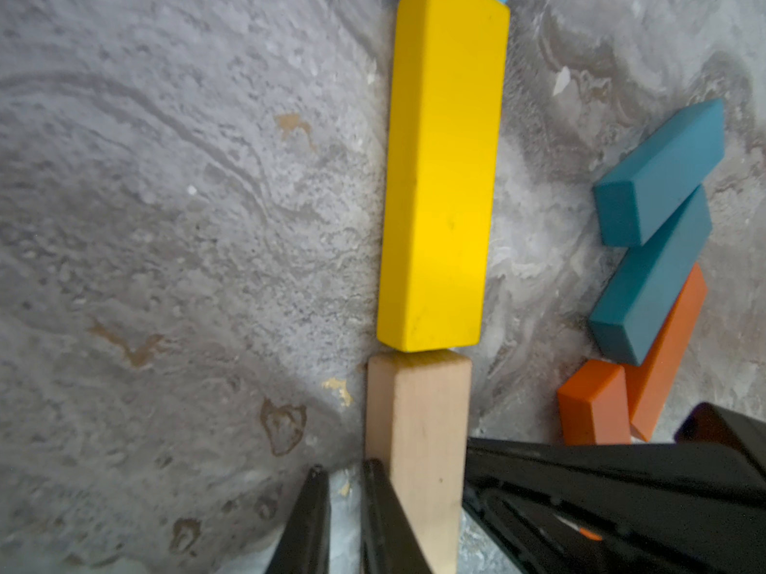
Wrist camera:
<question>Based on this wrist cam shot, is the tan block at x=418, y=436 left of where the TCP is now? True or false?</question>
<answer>False.</answer>
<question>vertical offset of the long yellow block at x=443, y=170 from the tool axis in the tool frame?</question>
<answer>Up by 7.6 centimetres.</answer>
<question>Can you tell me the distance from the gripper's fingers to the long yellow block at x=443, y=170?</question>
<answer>About 8.4 centimetres.</answer>
